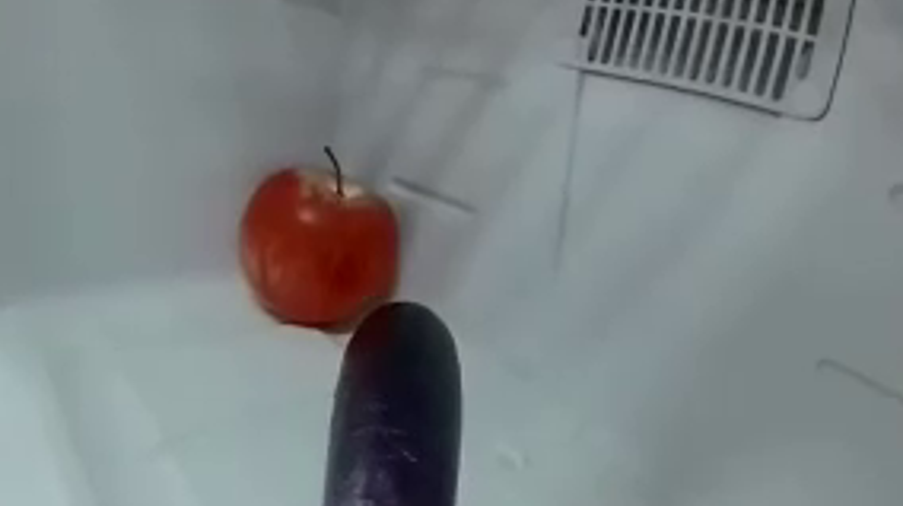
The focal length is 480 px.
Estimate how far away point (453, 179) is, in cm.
22.4
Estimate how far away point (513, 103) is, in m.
0.196
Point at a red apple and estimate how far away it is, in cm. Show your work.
Position in the image: (316, 246)
Opposite edges: (259, 304), (372, 192)
Span in the image = sqrt((372 - 259)^2 + (304 - 192)^2) = 159 px
Physical span ≈ 7.8 cm
Distance = focal length * physical span / span in the image = 480 * 7.8 / 159 = 23.5 cm
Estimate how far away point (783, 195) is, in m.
0.127
